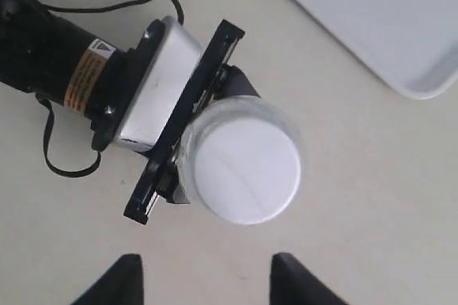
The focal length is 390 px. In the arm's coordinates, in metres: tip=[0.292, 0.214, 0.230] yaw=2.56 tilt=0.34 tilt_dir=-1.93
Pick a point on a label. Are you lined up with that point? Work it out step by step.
Label: pixel (98, 53)
Going straight down, the gripper lands at: (220, 201)
Error right in the image ≈ -0.089 m
Error up in the image ≈ 0.114 m
Image right, in the arm's axes = (cos(yaw), sin(yaw)) = (cos(2.56), sin(2.56)) = (-0.836, 0.549)
Image up, in the arm's axes = (-sin(yaw), cos(yaw)) = (-0.549, -0.836)
Move = error right × image right + error up × image up = -0.089 × (-0.836, 0.549) + 0.114 × (-0.549, -0.836) = (0.012, -0.144) m
New position = tip + move = (0.292, 0.214) + (0.012, -0.144) = (0.304, 0.070) m
Distance to move = √(0.012² + (-0.144)²) = 0.144 m
Lined up (within 0.02 m)? 0.144 ≥ 0.02, so no
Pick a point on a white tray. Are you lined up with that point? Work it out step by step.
White tray: pixel (404, 39)
Going straight down, the gripper lands at: (220, 201)
Error right in the image ≈ 0.172 m
Error up in the image ≈ 0.160 m
Image right, in the arm's axes = (cos(yaw), sin(yaw)) = (cos(2.56), sin(2.56)) = (-0.836, 0.549)
Image up, in the arm's axes = (-sin(yaw), cos(yaw)) = (-0.549, -0.836)
Move = error right × image right + error up × image up = 0.172 × (-0.836, 0.549) + 0.160 × (-0.549, -0.836) = (-0.232, -0.039) m
New position = tip + move = (0.292, 0.214) + (-0.232, -0.039) = (0.060, 0.175) m
Distance to move = √((-0.232)² + (-0.039)²) = 0.235 m
Lined up (within 0.02 m)? 0.235 ≥ 0.02, so no
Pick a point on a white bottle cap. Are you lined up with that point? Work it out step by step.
White bottle cap: pixel (246, 162)
Going straight down, the gripper lands at: (220, 201)
Error right in the image ≈ 0.012 m
Error up in the image ≈ 0.038 m
Image right, in the arm's axes = (cos(yaw), sin(yaw)) = (cos(2.56), sin(2.56)) = (-0.836, 0.549)
Image up, in the arm's axes = (-sin(yaw), cos(yaw)) = (-0.549, -0.836)
Move = error right × image right + error up × image up = 0.012 × (-0.836, 0.549) + 0.038 × (-0.549, -0.836) = (-0.031, -0.025) m
New position = tip + move = (0.292, 0.214) + (-0.031, -0.025) = (0.261, 0.189) m
Distance to move = √((-0.031)² + (-0.025)²) = 0.040 m
Lined up (within 0.02 m)? 0.040 ≥ 0.02, so no
